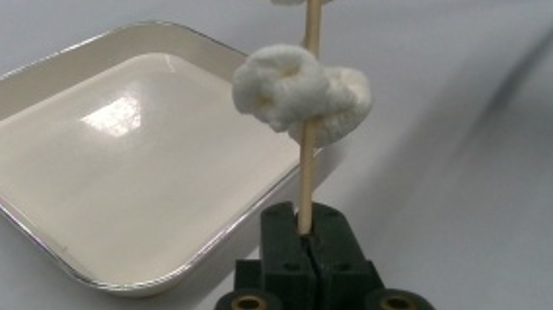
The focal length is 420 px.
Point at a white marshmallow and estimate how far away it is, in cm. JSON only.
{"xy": [279, 80], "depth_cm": 8.9}
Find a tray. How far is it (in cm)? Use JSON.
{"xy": [104, 143], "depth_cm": 20.7}
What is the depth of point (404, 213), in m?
0.192
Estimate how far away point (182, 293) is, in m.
0.158
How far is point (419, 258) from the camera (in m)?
0.176
